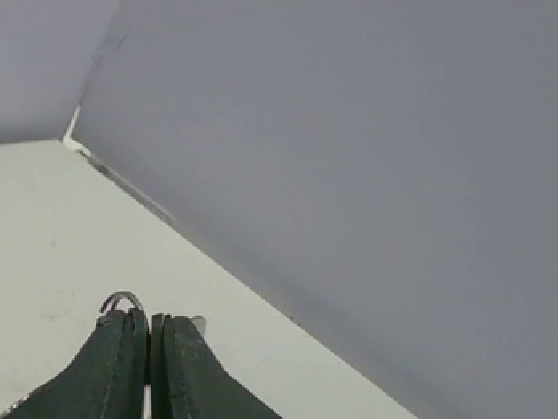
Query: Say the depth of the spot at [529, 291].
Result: 76.7 cm.
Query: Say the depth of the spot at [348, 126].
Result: 82.3 cm.
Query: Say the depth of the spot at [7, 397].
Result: 51.2 cm.
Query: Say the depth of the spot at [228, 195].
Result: 91.1 cm.
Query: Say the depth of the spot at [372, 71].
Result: 79.8 cm.
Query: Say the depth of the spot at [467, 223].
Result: 78.3 cm.
